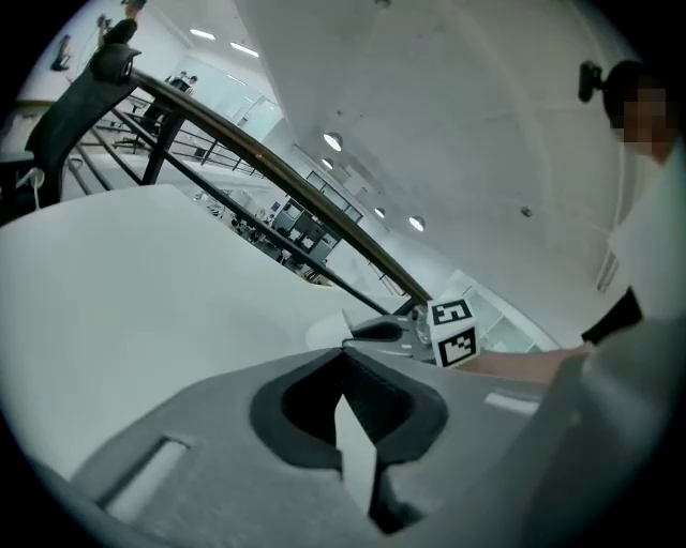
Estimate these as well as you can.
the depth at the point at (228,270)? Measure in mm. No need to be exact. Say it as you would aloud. three hundred twenty-one millimetres
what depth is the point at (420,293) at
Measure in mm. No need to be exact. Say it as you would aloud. eight hundred thirty-eight millimetres
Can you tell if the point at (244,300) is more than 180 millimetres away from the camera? yes
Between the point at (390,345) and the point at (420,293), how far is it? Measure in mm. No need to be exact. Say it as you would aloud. seven hundred eight millimetres
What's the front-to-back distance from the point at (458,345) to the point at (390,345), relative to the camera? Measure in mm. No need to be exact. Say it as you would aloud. forty-four millimetres
